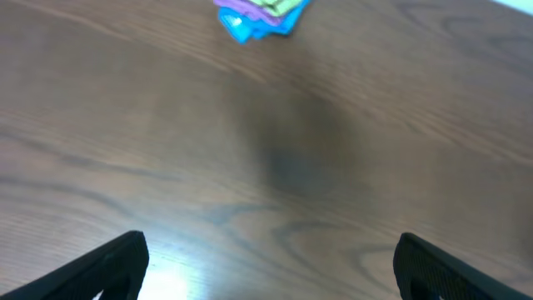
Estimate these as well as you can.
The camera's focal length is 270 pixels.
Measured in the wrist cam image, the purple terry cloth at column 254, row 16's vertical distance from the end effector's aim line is eight centimetres up.
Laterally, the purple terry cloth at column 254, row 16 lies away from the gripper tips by two centimetres left.
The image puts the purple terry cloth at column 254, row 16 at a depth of forty-one centimetres.
